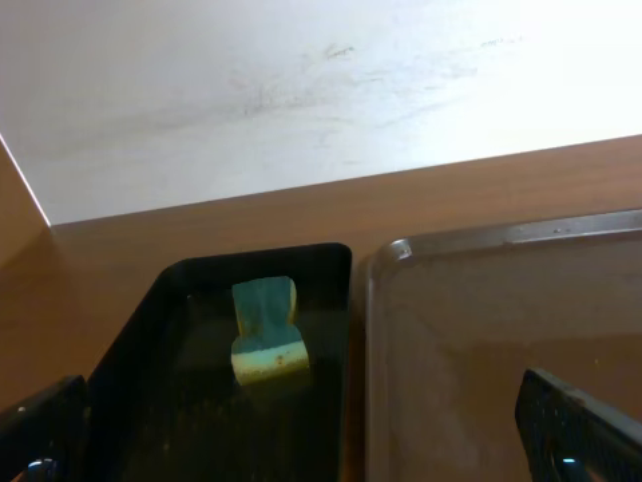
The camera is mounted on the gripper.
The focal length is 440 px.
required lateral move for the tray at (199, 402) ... left
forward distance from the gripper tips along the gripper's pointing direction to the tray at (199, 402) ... 17 centimetres
